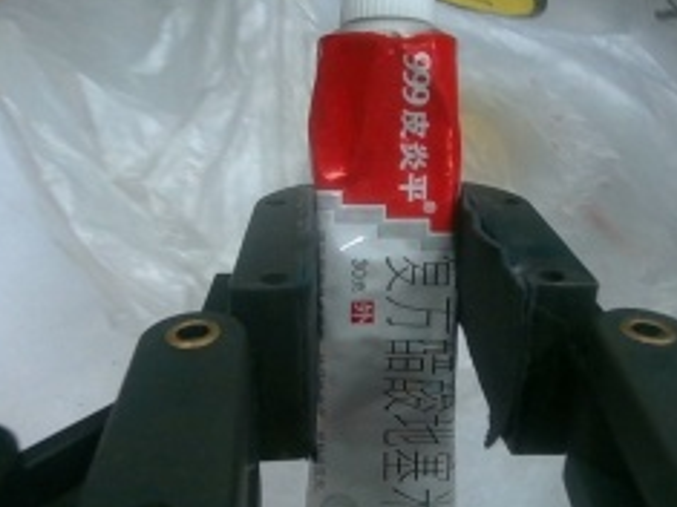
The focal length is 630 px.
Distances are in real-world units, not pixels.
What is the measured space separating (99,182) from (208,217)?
0.055 m

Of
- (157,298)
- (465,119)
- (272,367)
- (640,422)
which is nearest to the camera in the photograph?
(640,422)

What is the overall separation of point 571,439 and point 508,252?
1.05 inches

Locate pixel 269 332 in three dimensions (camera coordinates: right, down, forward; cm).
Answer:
(-0.9, 1.0, 8.0)

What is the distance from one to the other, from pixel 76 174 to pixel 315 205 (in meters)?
0.219

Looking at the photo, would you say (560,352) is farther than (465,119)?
No

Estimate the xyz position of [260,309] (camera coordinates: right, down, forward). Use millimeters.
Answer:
(-10, 7, 80)

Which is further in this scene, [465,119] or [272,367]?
[465,119]

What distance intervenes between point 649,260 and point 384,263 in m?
0.237

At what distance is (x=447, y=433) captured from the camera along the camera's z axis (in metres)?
0.100

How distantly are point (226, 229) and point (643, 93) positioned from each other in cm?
27.3

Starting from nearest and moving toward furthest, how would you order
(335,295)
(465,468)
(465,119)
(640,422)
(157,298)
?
(640,422), (335,295), (465,468), (157,298), (465,119)

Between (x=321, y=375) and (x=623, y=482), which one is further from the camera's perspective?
(x=321, y=375)

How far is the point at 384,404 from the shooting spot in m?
0.100

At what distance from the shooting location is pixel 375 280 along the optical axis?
0.334ft

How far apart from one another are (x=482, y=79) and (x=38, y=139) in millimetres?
248

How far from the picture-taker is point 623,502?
0.223ft

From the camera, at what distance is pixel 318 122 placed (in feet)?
0.362

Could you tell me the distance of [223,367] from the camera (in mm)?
69

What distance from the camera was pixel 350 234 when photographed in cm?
10.4

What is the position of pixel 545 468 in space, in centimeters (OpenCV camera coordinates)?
(7.4, 7.6, 21.6)

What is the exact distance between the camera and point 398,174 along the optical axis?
0.343 feet

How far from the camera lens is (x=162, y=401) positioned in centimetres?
6.4
